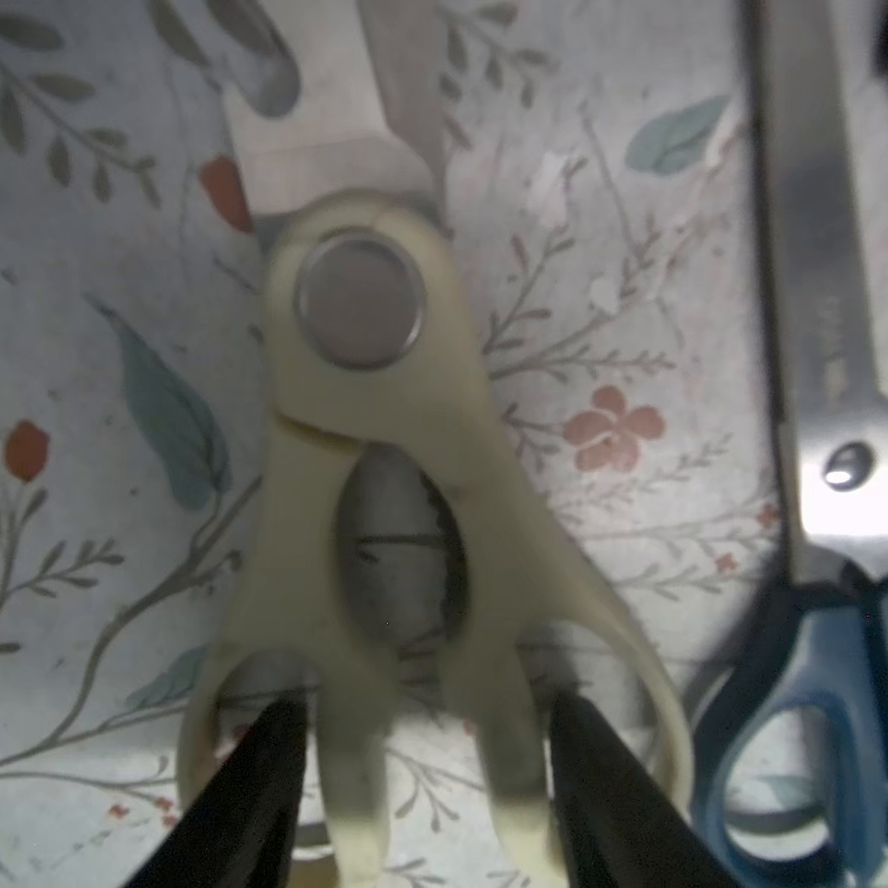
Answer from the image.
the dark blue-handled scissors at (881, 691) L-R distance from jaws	3.1 in right
